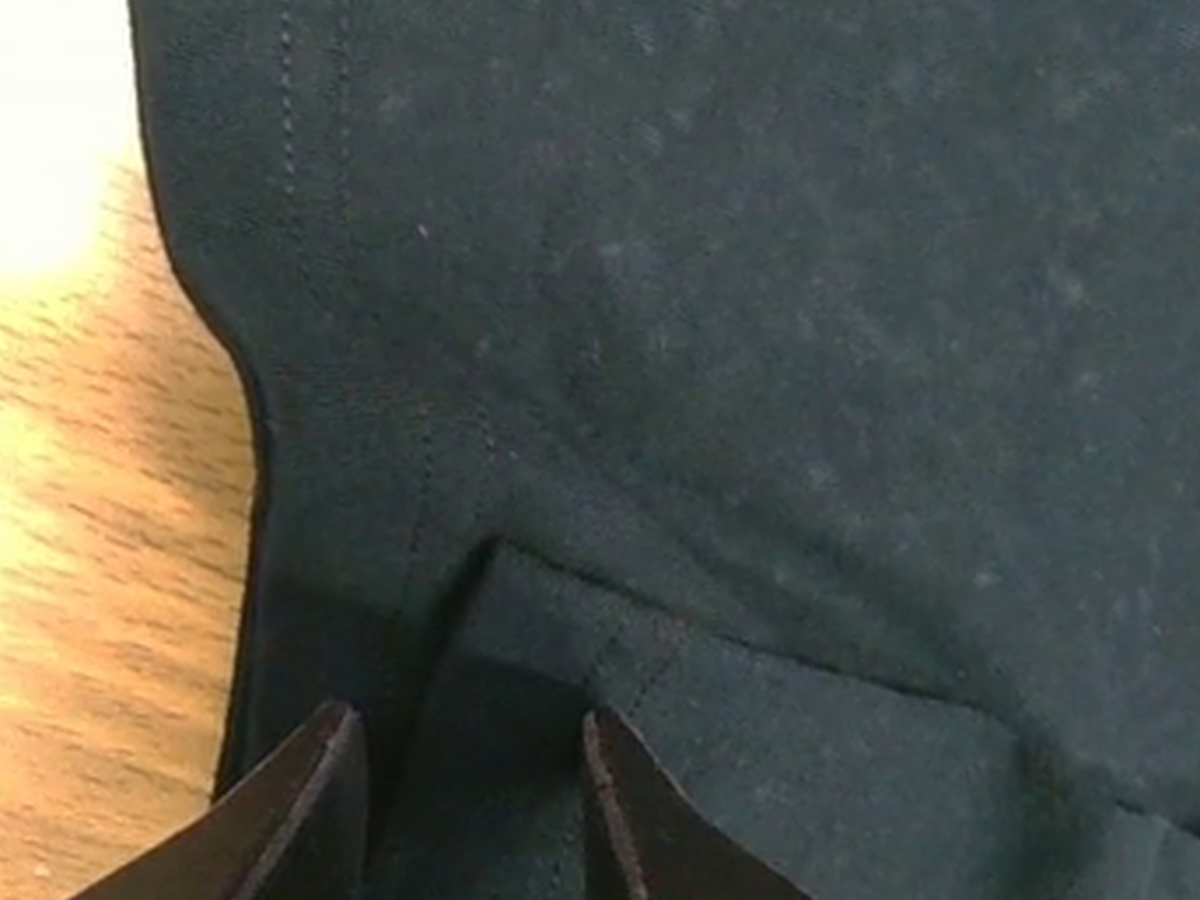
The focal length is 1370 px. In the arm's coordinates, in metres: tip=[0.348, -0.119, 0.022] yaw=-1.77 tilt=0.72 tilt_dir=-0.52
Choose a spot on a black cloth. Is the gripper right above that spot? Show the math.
Black cloth: pixel (914, 257)
Going straight down, the gripper lands at: (451, 724)
Error right in the picture ≈ 0.057 m
Error up in the picture ≈ 0.052 m
Picture right, in the arm's axes = (cos(yaw), sin(yaw)) = (cos(-1.77), sin(-1.77)) = (-0.198, -0.980)
Picture up, in the arm's axes = (-sin(yaw), cos(yaw)) = (0.980, -0.198)
Move = error right × picture right + error up × picture up = 0.057 × (-0.198, -0.980) + 0.052 × (0.980, -0.198) = (0.040, -0.066) m
Goal = tip + move = (0.348, -0.119) + (0.040, -0.066) = (0.388, -0.185) m
Distance to move = √(0.040² + (-0.066)²) = 0.077 m
Lined up (within 0.02 m)? 0.077 ≥ 0.02, so no
